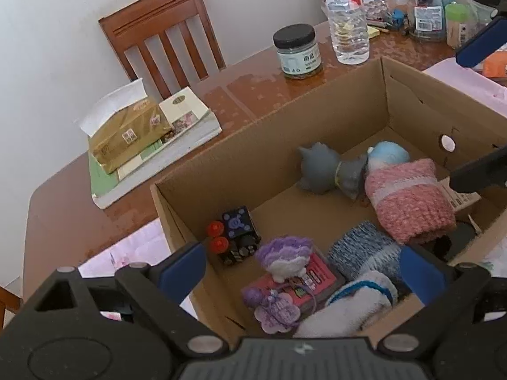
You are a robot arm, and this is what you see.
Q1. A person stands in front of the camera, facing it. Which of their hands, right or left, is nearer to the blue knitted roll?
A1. left

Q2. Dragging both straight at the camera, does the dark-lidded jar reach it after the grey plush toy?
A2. yes

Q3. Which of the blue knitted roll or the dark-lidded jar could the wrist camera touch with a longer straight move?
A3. the dark-lidded jar

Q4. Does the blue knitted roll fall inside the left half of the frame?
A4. no

